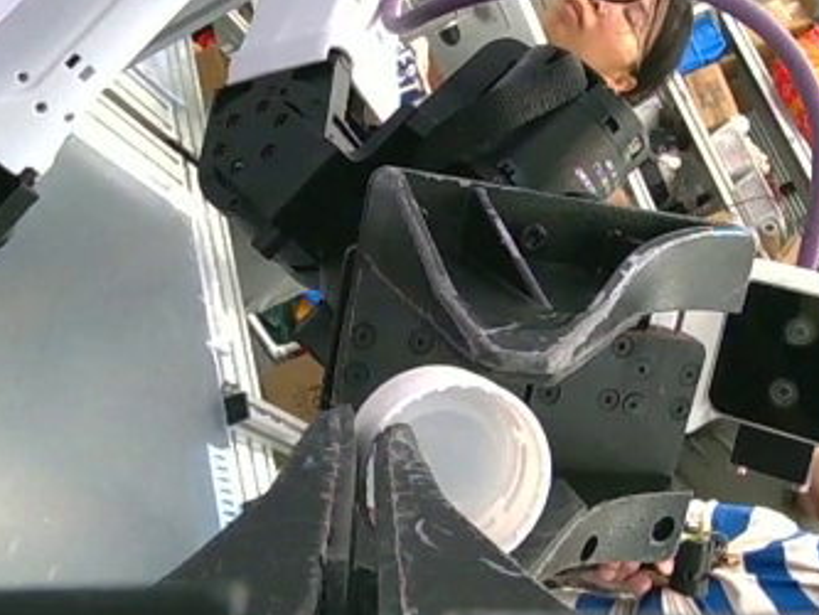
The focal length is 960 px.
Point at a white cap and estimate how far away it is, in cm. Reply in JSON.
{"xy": [480, 439], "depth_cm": 14.5}
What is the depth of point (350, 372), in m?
0.235
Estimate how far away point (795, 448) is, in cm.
28.4
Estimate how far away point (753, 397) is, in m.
0.282
